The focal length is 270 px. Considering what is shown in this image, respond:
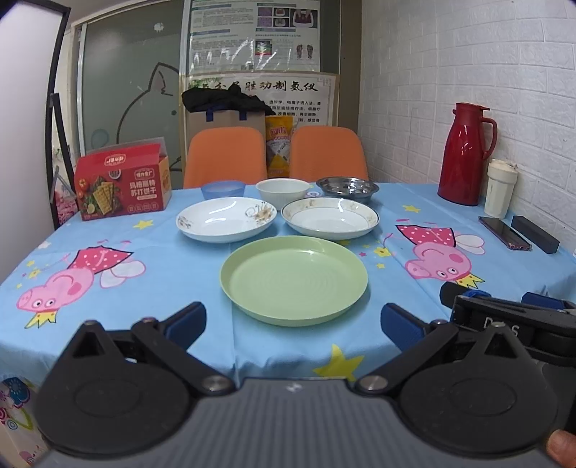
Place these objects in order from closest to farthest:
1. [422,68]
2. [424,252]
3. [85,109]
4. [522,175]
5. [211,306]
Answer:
[211,306], [424,252], [522,175], [422,68], [85,109]

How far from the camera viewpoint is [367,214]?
19.60 inches

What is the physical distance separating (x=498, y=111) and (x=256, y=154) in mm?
923

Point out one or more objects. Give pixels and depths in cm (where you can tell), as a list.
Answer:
- steel bowl (347, 187)
- blue bowl (223, 189)
- red thermos (466, 155): 60.9 cm
- cream cup (500, 189): 53.7 cm
- black case (535, 234)
- white bowl (283, 188)

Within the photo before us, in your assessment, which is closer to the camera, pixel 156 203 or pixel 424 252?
pixel 424 252

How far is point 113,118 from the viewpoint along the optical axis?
130.1 cm

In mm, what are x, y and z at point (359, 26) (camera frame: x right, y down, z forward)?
(392, -1341, 1261)

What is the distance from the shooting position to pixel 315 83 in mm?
1415

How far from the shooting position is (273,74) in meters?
1.359

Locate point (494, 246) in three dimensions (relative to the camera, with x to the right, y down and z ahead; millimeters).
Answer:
(394, 13, 430)

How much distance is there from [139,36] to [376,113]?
1549mm

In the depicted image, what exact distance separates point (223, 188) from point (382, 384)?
0.601 metres

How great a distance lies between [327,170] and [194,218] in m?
0.822

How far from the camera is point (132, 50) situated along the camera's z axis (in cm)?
112.3

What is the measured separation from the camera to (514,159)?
529mm

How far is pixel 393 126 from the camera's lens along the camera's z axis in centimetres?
115.8

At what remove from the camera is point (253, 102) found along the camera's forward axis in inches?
49.79

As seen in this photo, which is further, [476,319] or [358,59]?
[358,59]
